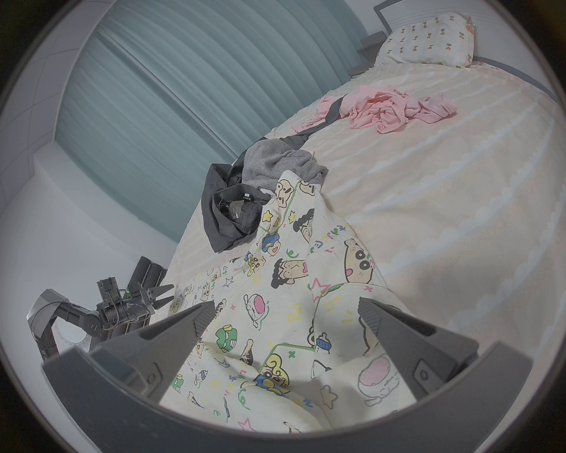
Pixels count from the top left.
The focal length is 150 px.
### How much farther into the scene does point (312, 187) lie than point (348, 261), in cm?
8.8

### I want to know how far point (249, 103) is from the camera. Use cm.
105.4

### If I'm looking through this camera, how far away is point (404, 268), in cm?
12.4

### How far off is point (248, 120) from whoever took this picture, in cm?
115.6

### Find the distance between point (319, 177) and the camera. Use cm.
27.7

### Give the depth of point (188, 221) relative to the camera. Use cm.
188.7

